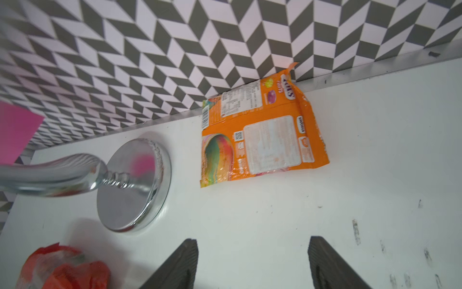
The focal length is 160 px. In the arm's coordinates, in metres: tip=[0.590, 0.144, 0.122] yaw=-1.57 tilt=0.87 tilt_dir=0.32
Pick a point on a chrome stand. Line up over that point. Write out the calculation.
Chrome stand: pixel (135, 185)
Going straight down, the gripper lands at: (275, 227)
Gap right in the image ≈ -0.221 m
Gap up in the image ≈ 0.052 m
Image right, in the arm's axes = (cos(yaw), sin(yaw)) = (cos(-1.57), sin(-1.57)) = (0.001, -1.000)
Image up, in the arm's axes = (-sin(yaw), cos(yaw)) = (1.000, 0.001)
Move = gap right × image right + gap up × image up = -0.221 × (0.001, -1.000) + 0.052 × (1.000, 0.001) = (0.052, 0.221) m
Target = tip + move = (0.590, 0.144) + (0.052, 0.221) = (0.642, 0.365) m
Length of the move = √(0.052² + 0.221²) = 0.227 m
Lined up before the move (within 0.02 m)? 0.227 ≥ 0.02, so no
